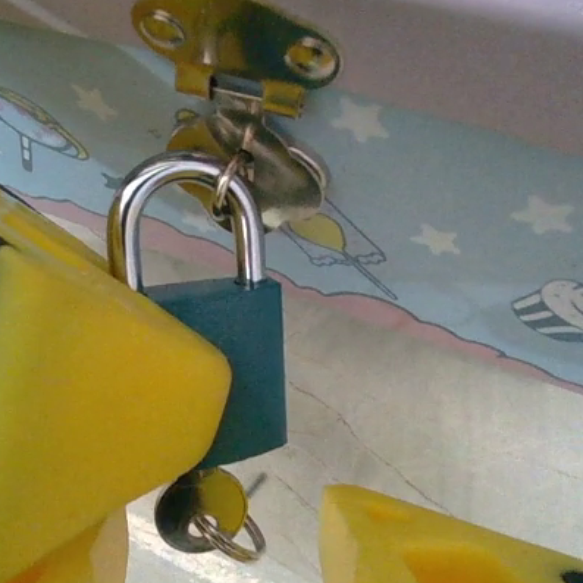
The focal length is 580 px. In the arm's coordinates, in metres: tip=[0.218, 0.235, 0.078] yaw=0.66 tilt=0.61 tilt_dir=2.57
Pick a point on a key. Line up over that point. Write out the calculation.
Key: at (207, 514)
Where the gripper would land: (221, 516)
Gap right in the image ≈ 0.000 m
Gap up in the image ≈ 0.003 m
Image right, in the arm's axes = (cos(yaw), sin(yaw)) = (cos(0.66), sin(0.66)) = (0.790, 0.613)
Image up, in the arm's axes = (-sin(yaw), cos(yaw)) = (-0.613, 0.790)
Move = gap right * image right + gap up * image up = 0.000 * (0.790, 0.613) + 0.003 * (-0.613, 0.790) = (-0.002, 0.002) m
Goal = tip + move = (0.218, 0.235) + (-0.002, 0.002) = (0.216, 0.237) m
Length of the move = sqrt((-0.002)^2 + 0.002^2) = 0.003 m
Lined up before moving (within 0.02 m)? 0.003 < 0.02, so yes
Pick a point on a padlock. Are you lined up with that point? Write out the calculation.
Padlock: at (234, 363)
Where the gripper would land: (221, 516)
Gap right in the image ≈ 0.005 m
Gap up in the image ≈ 0.025 m
Image right, in the arm's axes = (cos(yaw), sin(yaw)) = (cos(0.66), sin(0.66)) = (0.790, 0.613)
Image up, in the arm's axes = (-sin(yaw), cos(yaw)) = (-0.613, 0.790)
Move = gap right * image right + gap up * image up = 0.005 * (0.790, 0.613) + 0.025 * (-0.613, 0.790) = (-0.011, 0.023) m
Goal = tip + move = (0.218, 0.235) + (-0.011, 0.023) = (0.207, 0.258) m
Length of the move = sqrt((-0.011)^2 + 0.023^2) = 0.025 m
Lined up (within 0.02 m)? 0.025 >= 0.02, so no
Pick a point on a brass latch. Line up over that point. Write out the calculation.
Brass latch: at (238, 40)
Where the gripper would land: (221, 516)
Gap right in the image ≈ 0.009 m
Gap up in the image ≈ 0.061 m
Image right, in the arm's axes = (cos(yaw), sin(yaw)) = (cos(0.66), sin(0.66)) = (0.790, 0.613)
Image up, in the arm's axes = (-sin(yaw), cos(yaw)) = (-0.613, 0.790)
Move = gap right * image right + gap up * image up = 0.009 * (0.790, 0.613) + 0.061 * (-0.613, 0.790) = (-0.030, 0.054) m
Goal = tip + move = (0.218, 0.235) + (-0.030, 0.054) = (0.188, 0.289) m
Length of the move = sqrt((-0.030)^2 + 0.054^2) = 0.062 m
Lined up before moving (within 0.02 m)? 0.062 >= 0.02, so no
